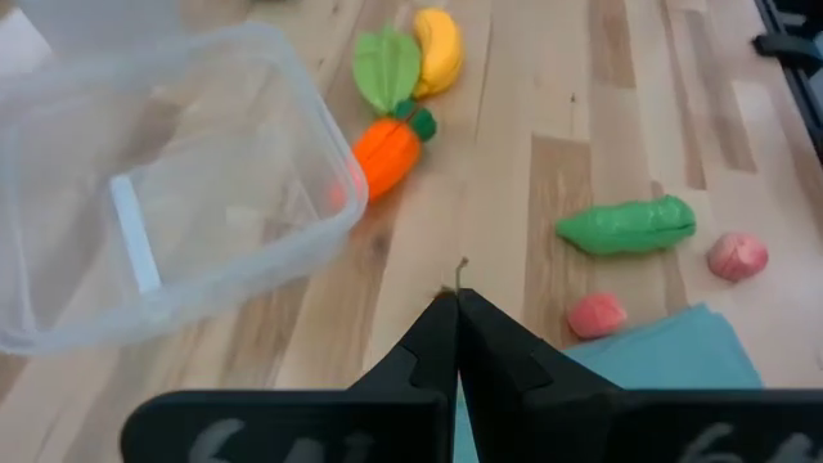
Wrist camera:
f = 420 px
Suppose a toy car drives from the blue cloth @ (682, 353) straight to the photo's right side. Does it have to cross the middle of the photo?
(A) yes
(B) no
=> B
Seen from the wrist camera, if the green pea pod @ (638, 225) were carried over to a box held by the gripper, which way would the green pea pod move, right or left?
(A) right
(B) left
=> B
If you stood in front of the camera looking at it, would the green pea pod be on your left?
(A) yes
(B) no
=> A
